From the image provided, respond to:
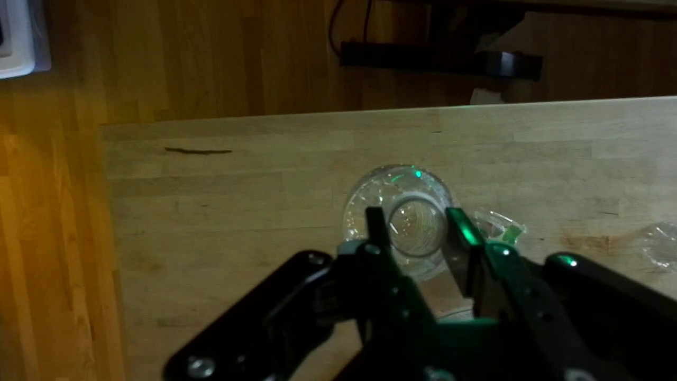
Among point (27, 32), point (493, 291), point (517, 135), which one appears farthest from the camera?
point (27, 32)

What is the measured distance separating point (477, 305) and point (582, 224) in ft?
1.347

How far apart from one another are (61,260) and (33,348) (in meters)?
0.407

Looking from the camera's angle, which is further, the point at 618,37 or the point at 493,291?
the point at 618,37

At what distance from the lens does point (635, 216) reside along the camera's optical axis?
0.460 metres

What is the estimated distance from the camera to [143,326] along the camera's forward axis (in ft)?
1.674

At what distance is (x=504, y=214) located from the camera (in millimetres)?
466

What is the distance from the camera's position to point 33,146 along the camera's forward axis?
4.712ft

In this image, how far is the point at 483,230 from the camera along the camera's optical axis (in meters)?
0.456

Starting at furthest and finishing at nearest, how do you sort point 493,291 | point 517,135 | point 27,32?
point 27,32 > point 517,135 > point 493,291

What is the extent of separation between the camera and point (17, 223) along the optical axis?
1487 millimetres

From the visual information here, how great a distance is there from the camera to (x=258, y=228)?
1.589ft

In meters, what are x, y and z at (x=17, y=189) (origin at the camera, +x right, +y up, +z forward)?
(-1.224, 0.008, 1.467)

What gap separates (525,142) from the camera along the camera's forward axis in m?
0.454

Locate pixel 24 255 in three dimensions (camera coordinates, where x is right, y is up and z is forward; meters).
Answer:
(-1.228, -0.248, 1.505)

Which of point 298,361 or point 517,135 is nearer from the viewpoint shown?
point 298,361

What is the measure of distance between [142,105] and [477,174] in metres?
1.291

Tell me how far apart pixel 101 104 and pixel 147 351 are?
1183mm

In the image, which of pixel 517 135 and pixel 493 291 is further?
pixel 517 135

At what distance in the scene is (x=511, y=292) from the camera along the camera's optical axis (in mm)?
98

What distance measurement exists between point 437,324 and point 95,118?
63.76 inches

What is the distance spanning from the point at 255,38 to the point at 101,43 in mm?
546

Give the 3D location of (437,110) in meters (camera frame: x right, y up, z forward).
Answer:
(0.112, 0.095, 0.454)
